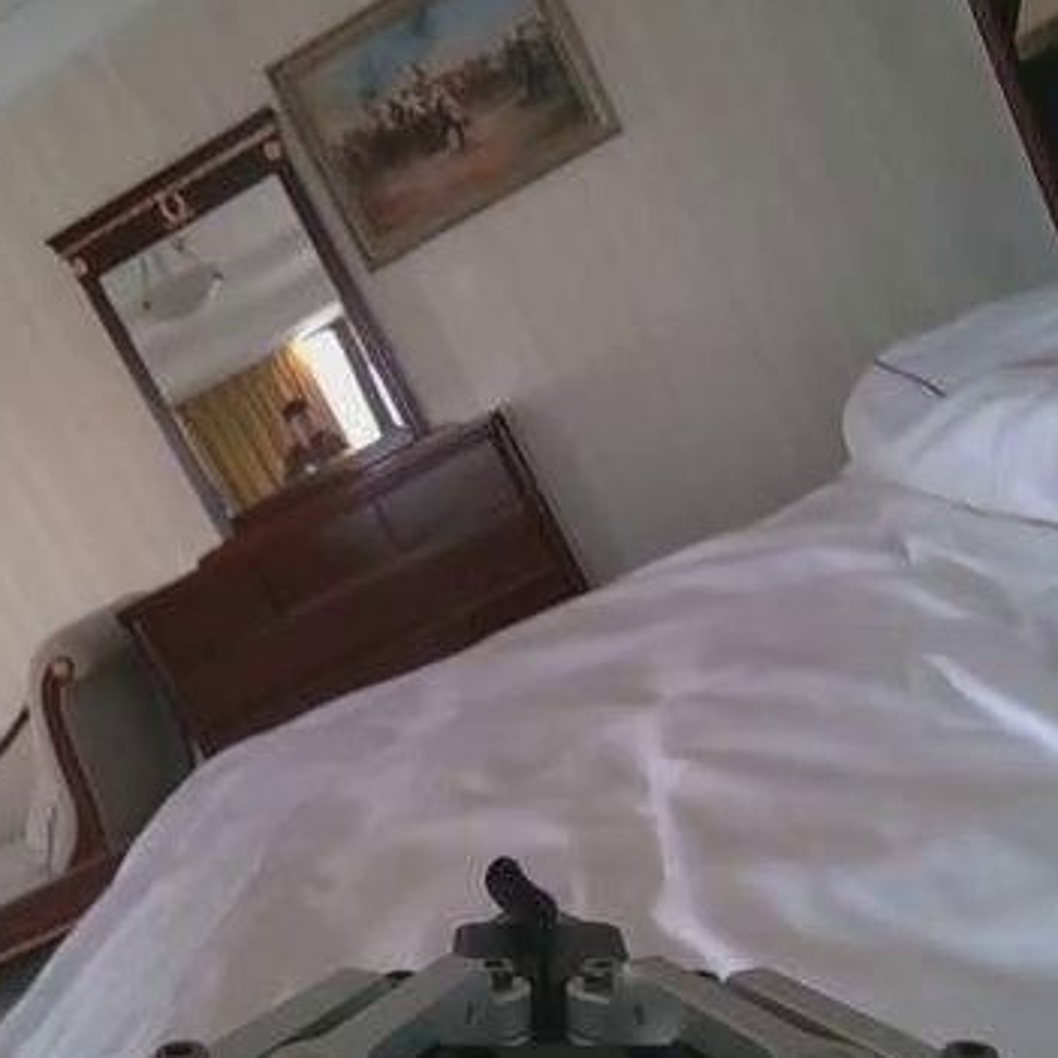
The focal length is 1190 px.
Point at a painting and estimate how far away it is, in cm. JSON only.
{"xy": [459, 88], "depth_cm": 320.8}
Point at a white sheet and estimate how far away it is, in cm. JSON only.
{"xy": [893, 746], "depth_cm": 67.9}
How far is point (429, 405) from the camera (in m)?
3.435
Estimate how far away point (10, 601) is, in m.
3.660
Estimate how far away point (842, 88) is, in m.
3.150
